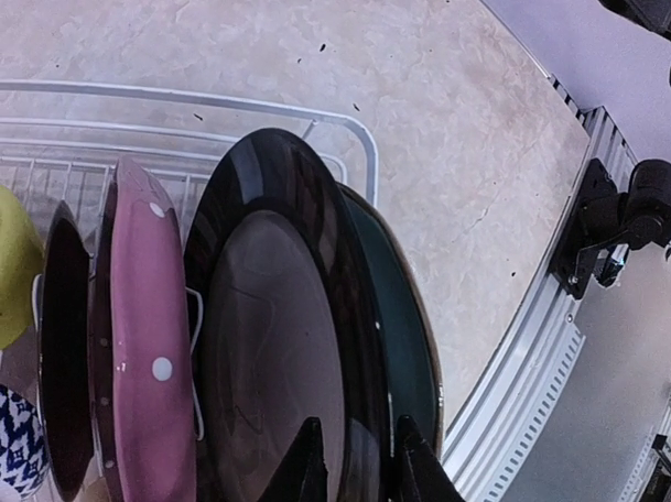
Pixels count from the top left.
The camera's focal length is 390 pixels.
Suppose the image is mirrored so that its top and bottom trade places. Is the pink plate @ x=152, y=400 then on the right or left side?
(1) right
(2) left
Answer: 2
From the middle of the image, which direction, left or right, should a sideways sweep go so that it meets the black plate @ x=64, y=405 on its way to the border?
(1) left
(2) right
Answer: 1
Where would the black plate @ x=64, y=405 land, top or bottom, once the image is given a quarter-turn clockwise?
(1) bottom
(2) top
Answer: 2
